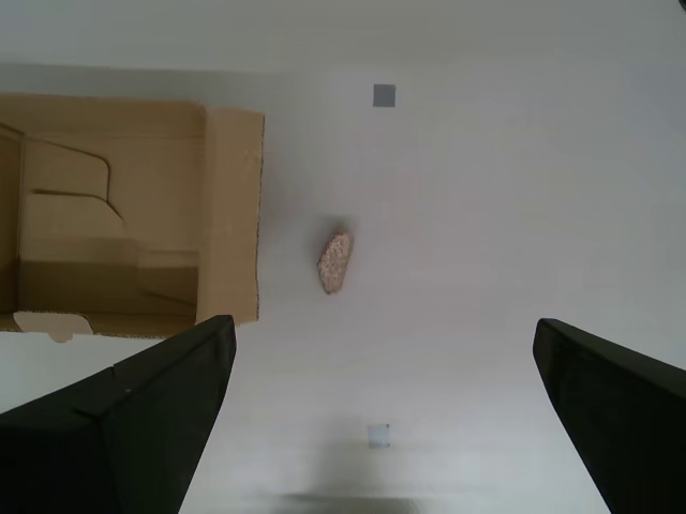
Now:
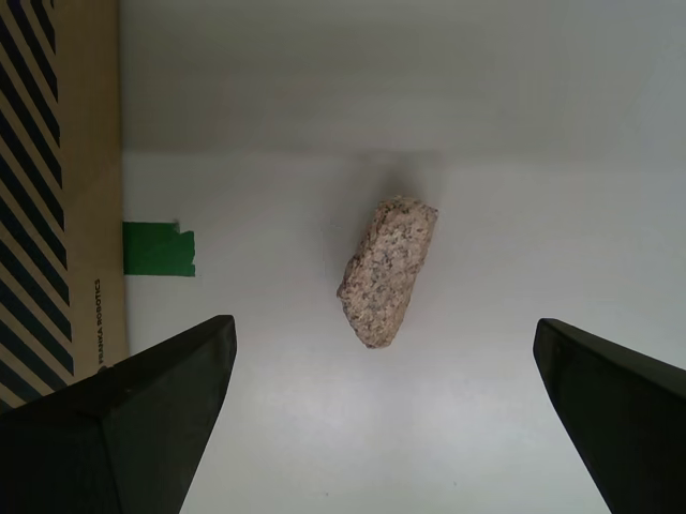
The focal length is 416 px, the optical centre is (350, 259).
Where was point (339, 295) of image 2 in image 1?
[317, 265]
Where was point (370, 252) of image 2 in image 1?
[328, 248]
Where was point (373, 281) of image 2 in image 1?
[330, 260]
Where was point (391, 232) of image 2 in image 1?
[336, 242]
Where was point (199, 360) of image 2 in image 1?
on the gripper
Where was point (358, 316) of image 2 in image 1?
[324, 275]
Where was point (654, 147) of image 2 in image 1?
[436, 211]
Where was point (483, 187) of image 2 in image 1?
[374, 226]
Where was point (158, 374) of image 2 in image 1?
on the gripper
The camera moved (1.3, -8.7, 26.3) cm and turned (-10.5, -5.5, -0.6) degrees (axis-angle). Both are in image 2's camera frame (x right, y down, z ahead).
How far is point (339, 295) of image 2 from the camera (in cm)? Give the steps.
Match in image 1: (317, 265)
Lens distortion: small
With the camera's turn undone = (317, 265) rotated by (10.5, 5.5, 0.6) degrees = (357, 188)
Parallax in y = 188 - 295 = -107 px
Pixels from centre = 188 - 259 = -71 px
Depth = (focal length * move down - pixels from centre * move ahead) / parallax = (416 * (-8.7) - (-71) * 26.3) / (-107) = (-3619.2 - (-1867.3)) / (-107) = -1751.9 / (-107) = 16.4 cm
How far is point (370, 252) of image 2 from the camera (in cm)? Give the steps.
Match in image 1: (328, 248)
Lens distortion: small
With the camera's turn undone = (328, 248) rotated by (10.5, 5.5, 0.6) degrees = (369, 170)
Parallax in y = 170 - 252 = -82 px
Pixels from centre = 170 - 259 = -89 px
Depth = (focal length * move down - pixels from centre * move ahead) / parallax = (416 * (-8.7) - (-89) * 26.3) / (-82) = (-3619.2 - (-2340.7)) / (-82) = -1278.5 / (-82) = 15.6 cm
